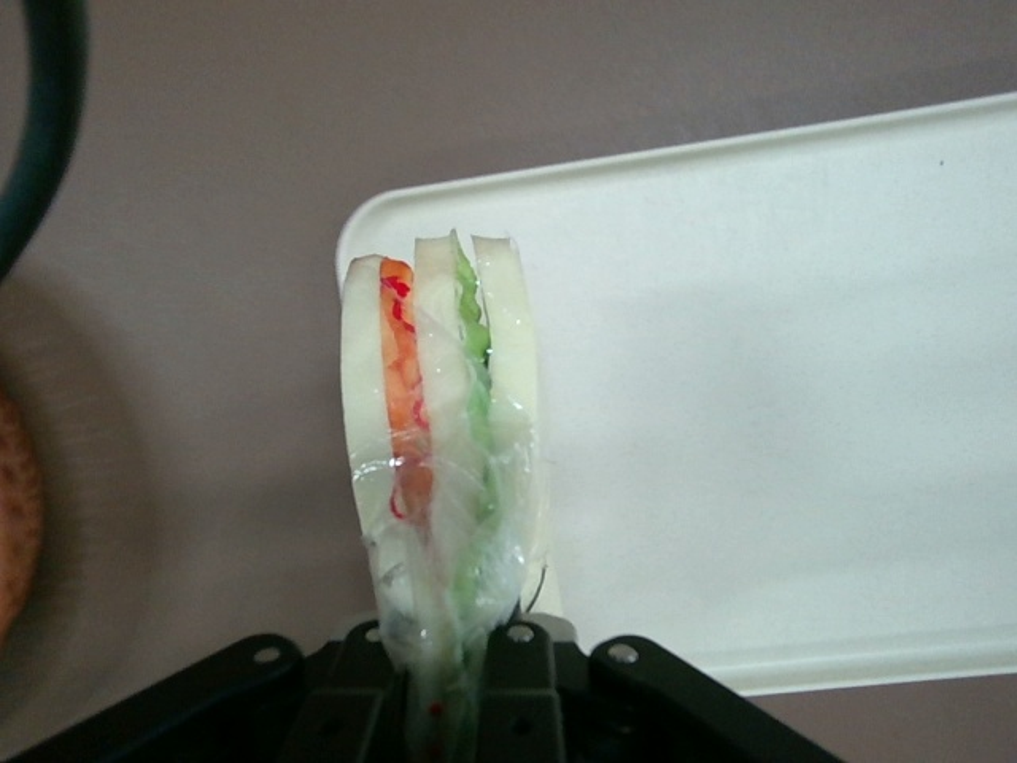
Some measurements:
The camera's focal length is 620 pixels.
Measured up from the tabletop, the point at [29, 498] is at 1.3 inches.
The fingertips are 5.7 inches off the tabletop.
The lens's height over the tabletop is 11.9 inches.
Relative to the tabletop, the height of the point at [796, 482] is 0.0 inches.
